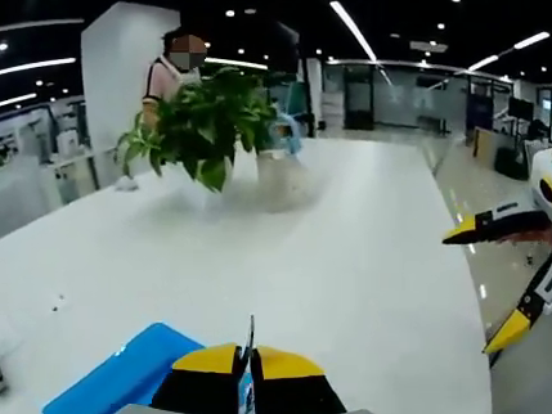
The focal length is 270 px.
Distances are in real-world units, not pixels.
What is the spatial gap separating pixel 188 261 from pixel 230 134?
291mm

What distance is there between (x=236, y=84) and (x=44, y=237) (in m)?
0.663

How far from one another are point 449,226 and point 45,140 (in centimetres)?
462.0

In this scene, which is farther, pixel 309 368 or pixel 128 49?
pixel 128 49

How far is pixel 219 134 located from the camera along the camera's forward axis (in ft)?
1.846

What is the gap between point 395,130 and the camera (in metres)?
5.170

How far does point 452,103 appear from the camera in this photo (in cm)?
460.8

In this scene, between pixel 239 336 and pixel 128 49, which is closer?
pixel 239 336

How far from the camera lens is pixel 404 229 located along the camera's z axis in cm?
52.0

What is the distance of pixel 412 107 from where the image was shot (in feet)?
16.296

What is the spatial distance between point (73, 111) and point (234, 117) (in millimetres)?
4579

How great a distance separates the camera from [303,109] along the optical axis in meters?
1.867

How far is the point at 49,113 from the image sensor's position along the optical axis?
3.121 metres

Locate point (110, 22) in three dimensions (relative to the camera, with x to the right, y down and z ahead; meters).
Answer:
(-2.023, -2.394, 2.346)

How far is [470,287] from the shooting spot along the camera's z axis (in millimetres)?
331

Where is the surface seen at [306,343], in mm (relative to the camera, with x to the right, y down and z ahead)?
(39, 157, 282)

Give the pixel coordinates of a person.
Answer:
[173,72]

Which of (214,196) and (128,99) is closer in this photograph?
(214,196)

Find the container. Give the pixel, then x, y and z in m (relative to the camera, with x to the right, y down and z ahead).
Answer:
[112, 387], at (-0.156, 0.180, 0.185)
